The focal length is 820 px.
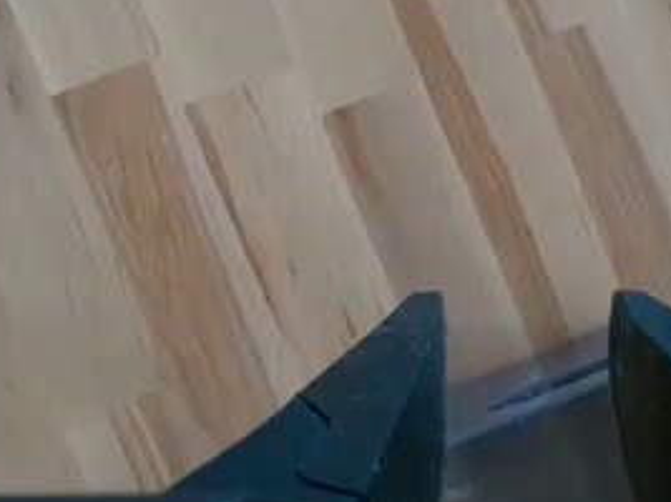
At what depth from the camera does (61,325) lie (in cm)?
32.8

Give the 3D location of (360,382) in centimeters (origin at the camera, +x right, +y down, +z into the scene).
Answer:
(0.3, 1.2, 7.9)

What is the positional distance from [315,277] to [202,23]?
0.107 m

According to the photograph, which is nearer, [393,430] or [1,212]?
[393,430]

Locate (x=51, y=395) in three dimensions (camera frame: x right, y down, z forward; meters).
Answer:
(-0.104, 0.053, 0.330)

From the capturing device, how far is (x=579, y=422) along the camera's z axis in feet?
1.093

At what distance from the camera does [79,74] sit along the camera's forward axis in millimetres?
321

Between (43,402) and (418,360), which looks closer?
(418,360)

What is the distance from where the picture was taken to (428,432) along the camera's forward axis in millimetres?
82

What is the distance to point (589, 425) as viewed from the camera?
0.333m

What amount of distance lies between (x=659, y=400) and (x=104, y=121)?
0.276 m

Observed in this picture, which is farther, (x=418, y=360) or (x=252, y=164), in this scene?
(x=252, y=164)

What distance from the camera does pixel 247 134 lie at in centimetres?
32.3

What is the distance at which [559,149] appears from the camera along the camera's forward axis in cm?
32.5

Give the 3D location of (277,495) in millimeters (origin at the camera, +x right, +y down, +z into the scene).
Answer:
(-4, 17, 59)

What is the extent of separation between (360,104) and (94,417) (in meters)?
0.157

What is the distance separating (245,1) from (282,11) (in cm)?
1.5

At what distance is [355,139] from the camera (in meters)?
0.324

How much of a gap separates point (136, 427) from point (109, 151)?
0.106 meters

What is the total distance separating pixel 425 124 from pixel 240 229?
8.4cm

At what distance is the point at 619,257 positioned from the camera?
12.91 inches
